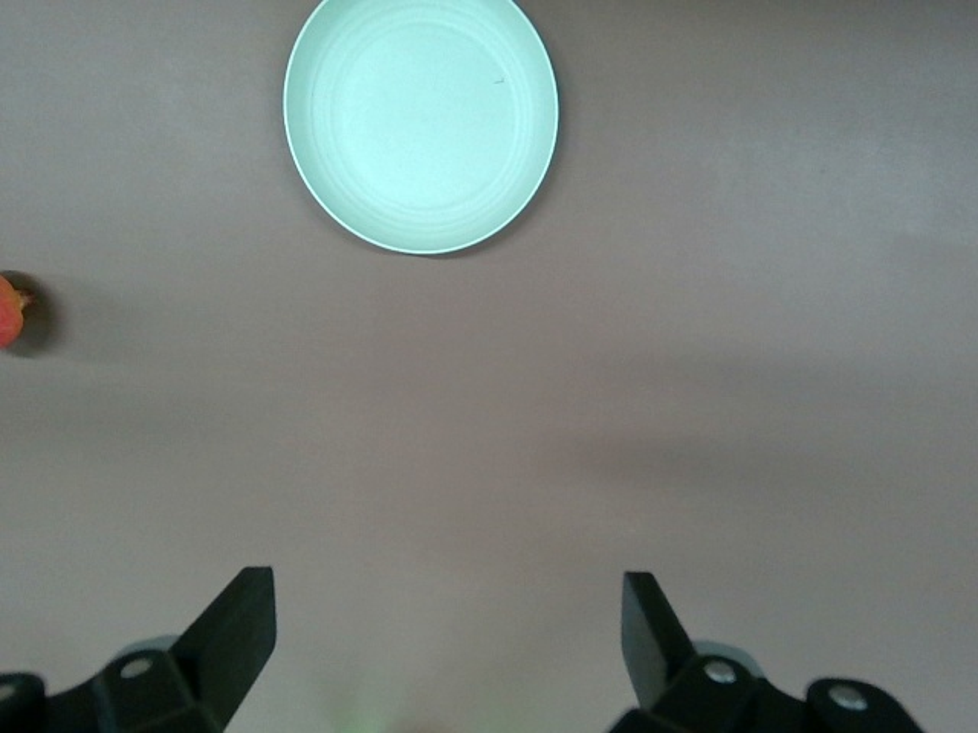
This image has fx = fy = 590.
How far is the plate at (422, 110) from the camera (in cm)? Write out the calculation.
Physical span ≈ 22.6 cm
Opposite edges: (286, 126), (557, 126)
Span in pixels = 557 − 286 = 271 px
Distance = focal length × physical span / span in pixels = 590 × 22.6 / 271 = 49.2 cm
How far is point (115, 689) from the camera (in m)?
0.10
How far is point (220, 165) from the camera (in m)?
0.52
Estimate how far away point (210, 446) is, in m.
0.58
